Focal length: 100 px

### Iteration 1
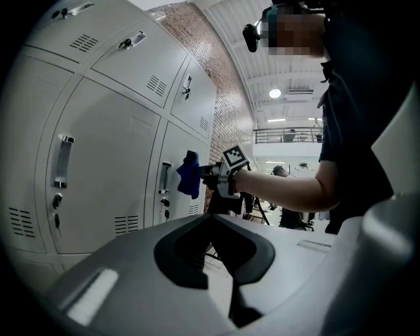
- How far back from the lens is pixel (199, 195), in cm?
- Roughly 48.5 centimetres from the viewpoint.
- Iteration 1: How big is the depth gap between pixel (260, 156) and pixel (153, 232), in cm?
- by 422.4 centimetres
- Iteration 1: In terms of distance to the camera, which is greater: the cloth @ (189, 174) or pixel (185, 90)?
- Pixel (185, 90) lies farther out.

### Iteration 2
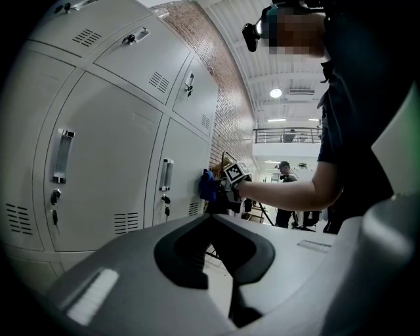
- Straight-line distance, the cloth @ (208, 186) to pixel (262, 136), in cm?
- About 516.3 centimetres apart.

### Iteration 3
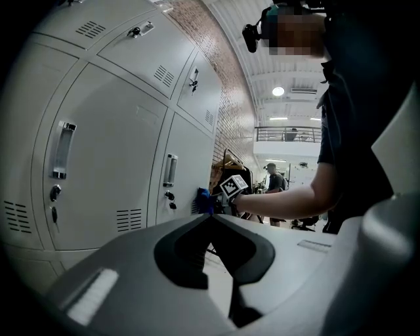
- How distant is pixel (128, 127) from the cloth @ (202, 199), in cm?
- Somewhere around 38.5 centimetres.
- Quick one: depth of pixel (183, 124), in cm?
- Roughly 34.9 centimetres from the viewpoint.
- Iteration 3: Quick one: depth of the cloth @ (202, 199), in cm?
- Looks like 44.0 centimetres.
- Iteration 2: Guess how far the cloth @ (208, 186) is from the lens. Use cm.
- About 46.0 centimetres from the camera.
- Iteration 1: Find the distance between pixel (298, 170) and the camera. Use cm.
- Depth: 345.8 centimetres.
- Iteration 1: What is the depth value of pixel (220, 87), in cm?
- 173.1 centimetres or so.
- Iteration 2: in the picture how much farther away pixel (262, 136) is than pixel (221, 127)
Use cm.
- 284.2 centimetres, approximately.
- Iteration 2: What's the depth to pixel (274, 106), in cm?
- It's 386.0 centimetres away.
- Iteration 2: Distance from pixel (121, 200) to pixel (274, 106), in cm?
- approx 577.9 centimetres
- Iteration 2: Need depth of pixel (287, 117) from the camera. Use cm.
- That's 400.8 centimetres.
